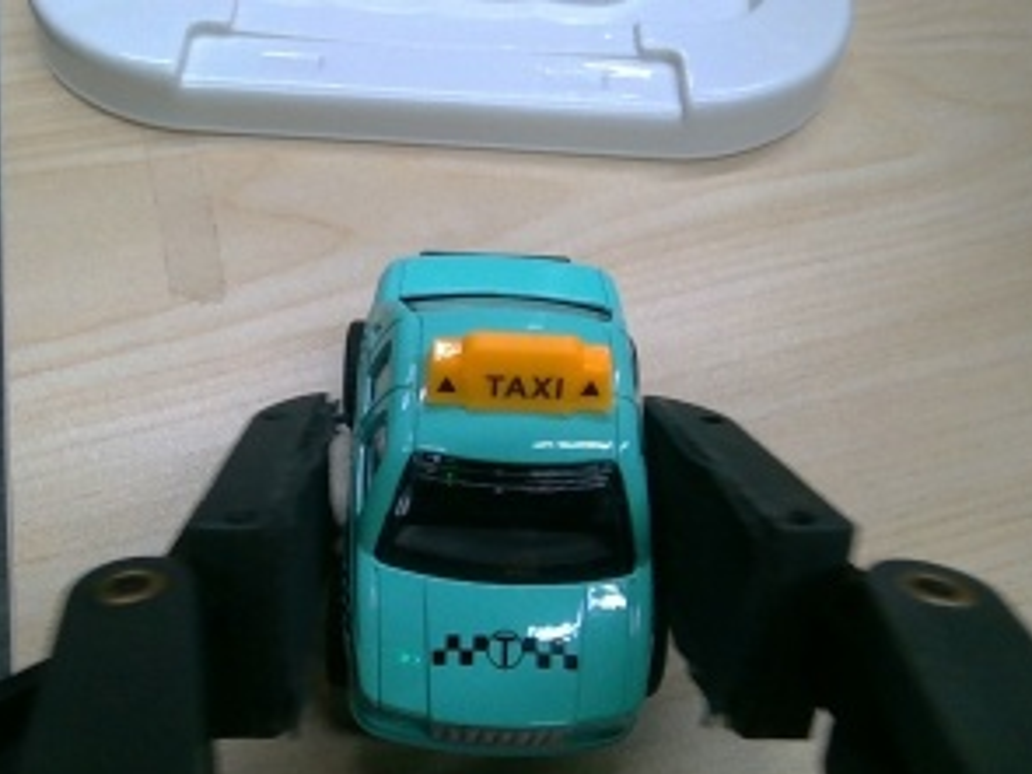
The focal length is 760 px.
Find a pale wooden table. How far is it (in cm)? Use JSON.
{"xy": [942, 316], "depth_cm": 13.2}
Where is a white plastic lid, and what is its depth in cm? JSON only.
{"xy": [453, 68], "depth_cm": 14.3}
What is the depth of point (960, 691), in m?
0.053
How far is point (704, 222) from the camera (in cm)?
14.0
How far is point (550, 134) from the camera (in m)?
0.144
